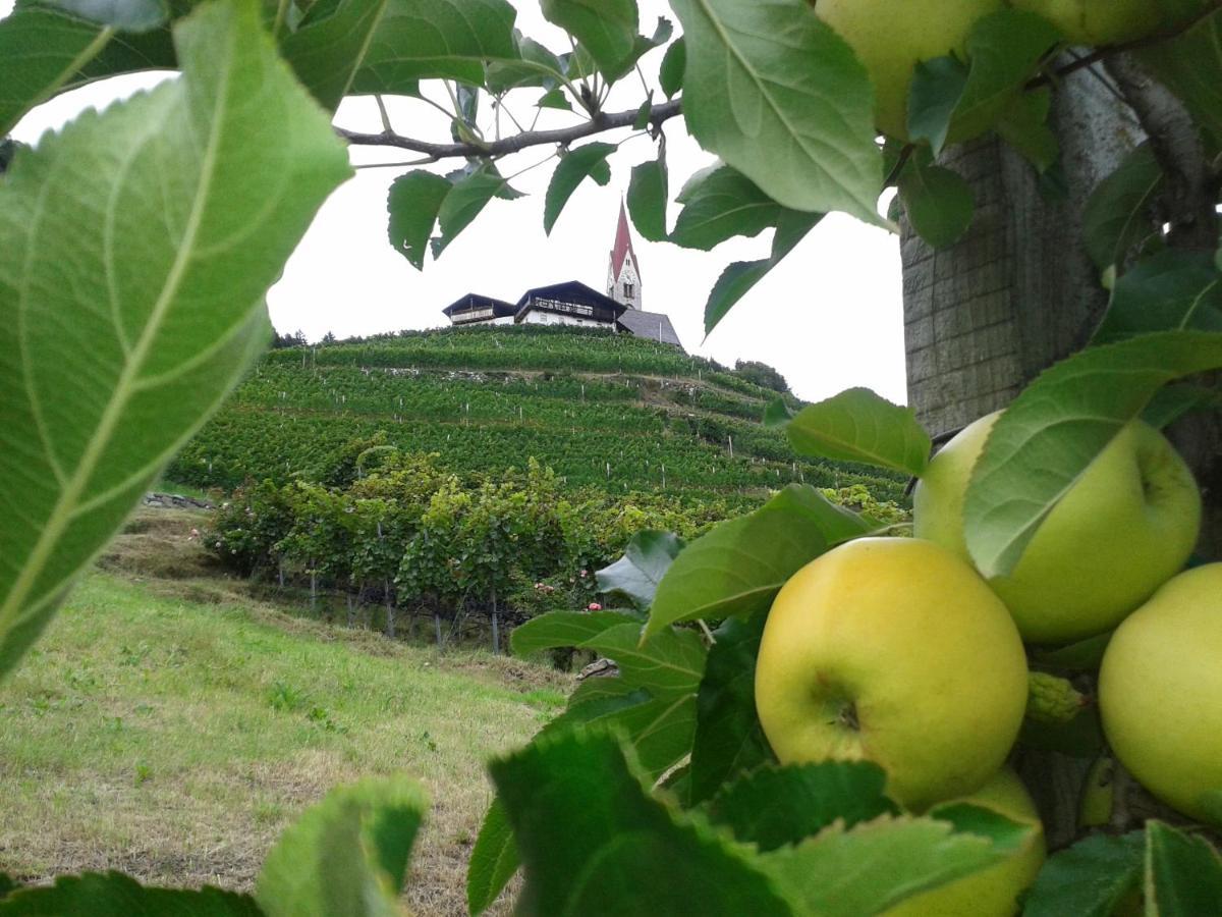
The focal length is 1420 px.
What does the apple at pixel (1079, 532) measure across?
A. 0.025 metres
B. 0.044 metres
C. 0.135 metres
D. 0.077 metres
D
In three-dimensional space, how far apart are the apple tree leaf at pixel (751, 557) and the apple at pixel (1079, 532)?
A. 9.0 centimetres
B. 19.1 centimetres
A
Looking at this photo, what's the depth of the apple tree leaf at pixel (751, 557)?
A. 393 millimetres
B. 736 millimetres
A
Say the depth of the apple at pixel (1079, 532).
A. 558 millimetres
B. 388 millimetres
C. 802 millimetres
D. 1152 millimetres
B
